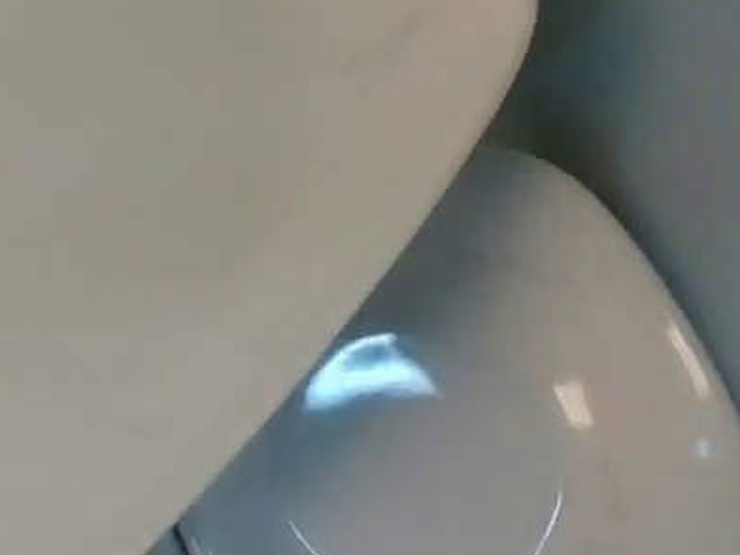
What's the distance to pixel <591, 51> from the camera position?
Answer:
43.6 centimeters
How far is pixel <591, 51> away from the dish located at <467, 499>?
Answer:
11.5 centimeters
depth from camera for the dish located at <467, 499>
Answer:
41.1 centimeters
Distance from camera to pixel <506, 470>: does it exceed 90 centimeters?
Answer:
No
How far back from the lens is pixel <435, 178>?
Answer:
39.7 centimeters
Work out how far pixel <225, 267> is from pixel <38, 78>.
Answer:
6.5 centimeters
